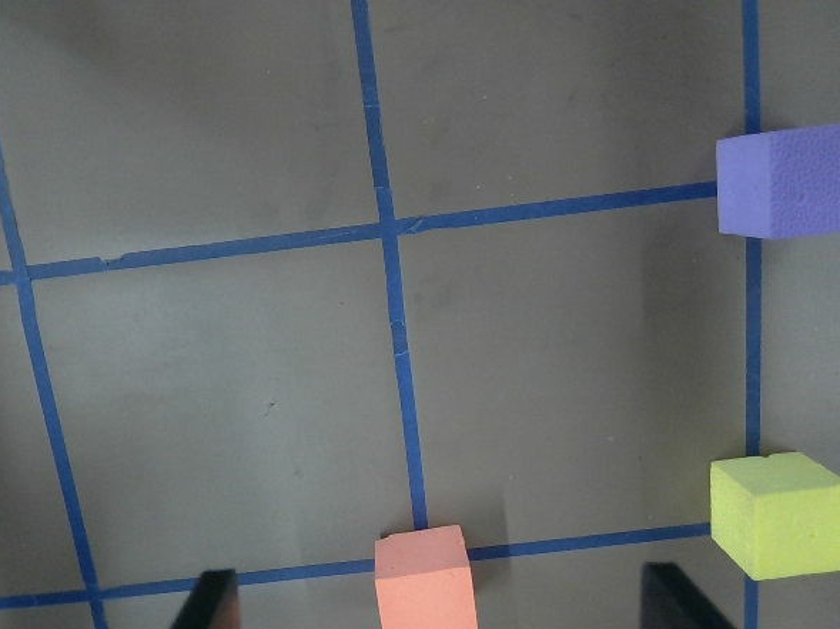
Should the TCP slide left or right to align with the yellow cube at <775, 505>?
right

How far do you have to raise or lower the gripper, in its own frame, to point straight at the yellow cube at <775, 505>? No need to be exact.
down 71mm

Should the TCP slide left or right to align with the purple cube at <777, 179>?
right

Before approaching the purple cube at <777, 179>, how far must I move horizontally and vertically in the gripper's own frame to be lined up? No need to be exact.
right 204mm, up 124mm

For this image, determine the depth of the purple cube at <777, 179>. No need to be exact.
365mm

